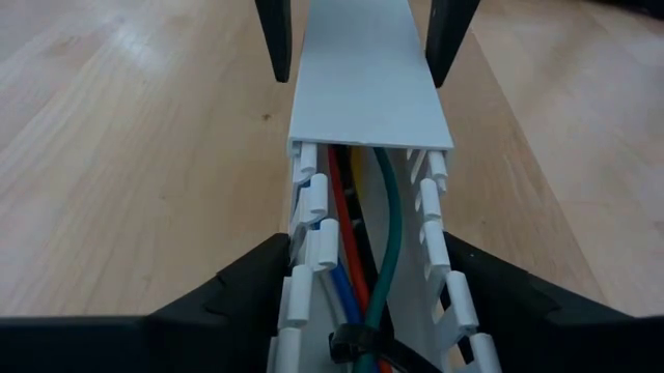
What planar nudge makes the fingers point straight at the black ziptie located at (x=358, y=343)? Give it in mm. Left 4 millimeters / down 13 millimeters.
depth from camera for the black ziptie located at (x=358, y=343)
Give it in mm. 89 millimeters.
